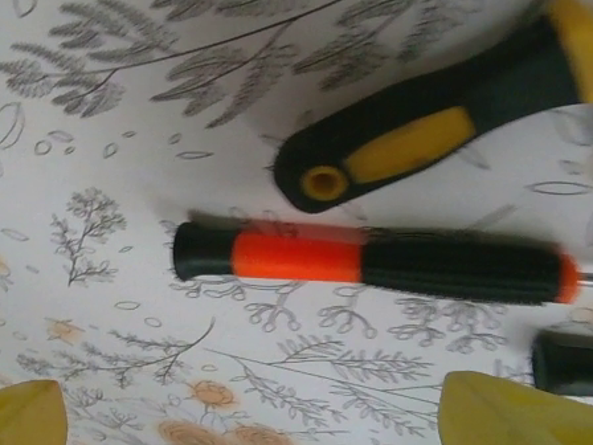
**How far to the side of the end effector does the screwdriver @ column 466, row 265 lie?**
Right: 5 centimeters

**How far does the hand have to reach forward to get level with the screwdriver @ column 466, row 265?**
About 3 centimeters

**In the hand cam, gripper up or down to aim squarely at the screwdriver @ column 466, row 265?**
Up

